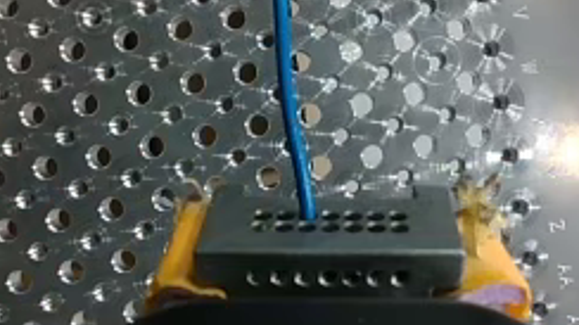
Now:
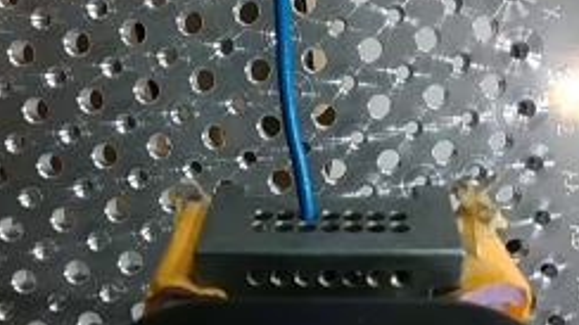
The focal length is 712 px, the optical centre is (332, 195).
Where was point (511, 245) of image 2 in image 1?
hidden
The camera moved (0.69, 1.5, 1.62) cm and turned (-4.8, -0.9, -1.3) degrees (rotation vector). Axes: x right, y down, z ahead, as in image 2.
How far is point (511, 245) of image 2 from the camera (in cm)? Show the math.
In image 1: hidden, so can't triangulate
Depth by eye ≈ 27.8 cm
